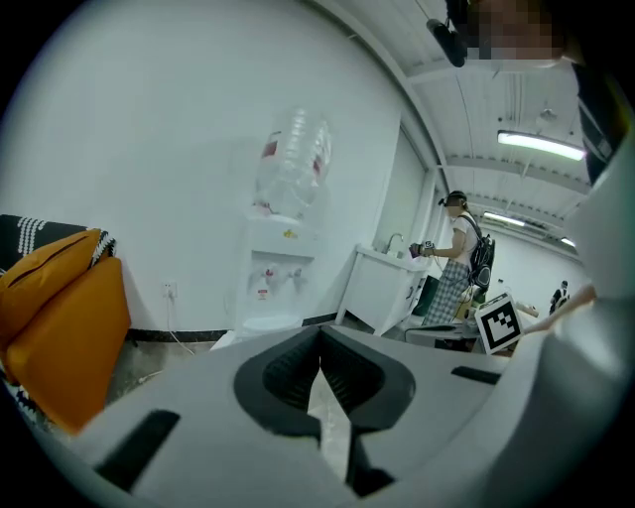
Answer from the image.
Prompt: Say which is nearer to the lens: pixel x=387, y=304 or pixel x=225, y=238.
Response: Pixel x=225, y=238

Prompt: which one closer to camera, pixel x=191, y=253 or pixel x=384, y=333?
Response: Pixel x=191, y=253

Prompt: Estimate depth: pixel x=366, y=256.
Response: 127 centimeters

